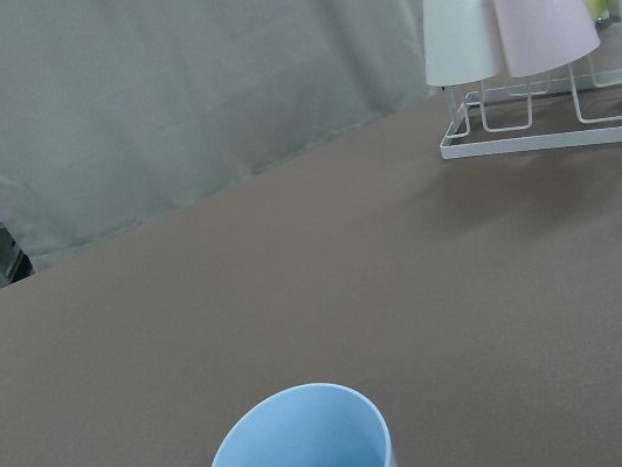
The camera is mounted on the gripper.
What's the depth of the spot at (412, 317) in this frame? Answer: about 37.9cm
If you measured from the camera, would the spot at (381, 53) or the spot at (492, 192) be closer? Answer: the spot at (492, 192)
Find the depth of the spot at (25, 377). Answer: about 48.5cm
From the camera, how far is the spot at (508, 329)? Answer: about 34.0cm
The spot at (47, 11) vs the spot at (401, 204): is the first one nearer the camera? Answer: no
